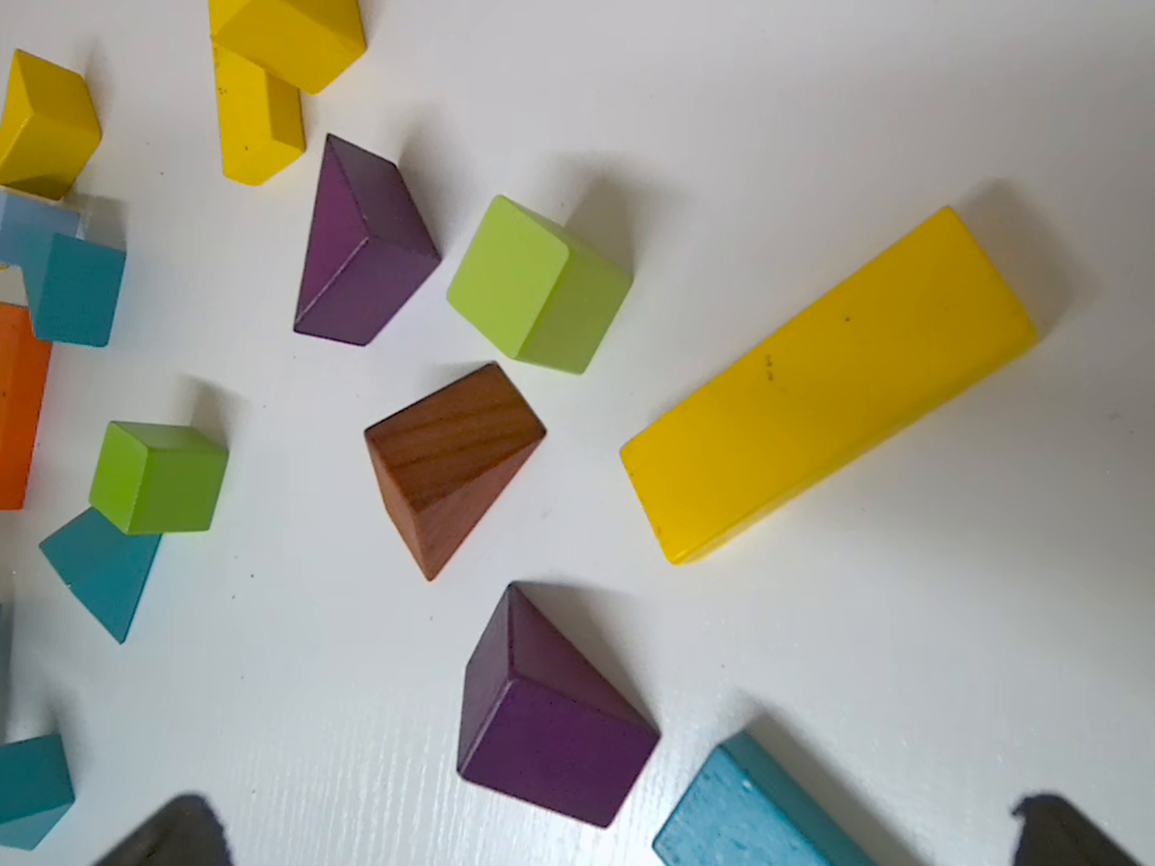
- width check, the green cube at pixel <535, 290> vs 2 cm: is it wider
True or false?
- true
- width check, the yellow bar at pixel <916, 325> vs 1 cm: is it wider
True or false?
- true
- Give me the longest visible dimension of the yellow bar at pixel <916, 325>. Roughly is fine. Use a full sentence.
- The real-world length of the yellow bar at pixel <916, 325> comes to approximately 9 cm.
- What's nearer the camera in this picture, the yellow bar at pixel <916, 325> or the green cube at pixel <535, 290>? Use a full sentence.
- In this photo, of the yellow bar at pixel <916, 325> and the green cube at pixel <535, 290>, the one closer to the camera is the yellow bar.
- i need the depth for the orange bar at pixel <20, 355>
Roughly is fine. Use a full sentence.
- From where the picture was taken, the orange bar at pixel <20, 355> is about 36 cm away.
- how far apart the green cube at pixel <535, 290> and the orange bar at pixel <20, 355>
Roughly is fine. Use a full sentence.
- The green cube at pixel <535, 290> and the orange bar at pixel <20, 355> sit about 30 cm from each other.
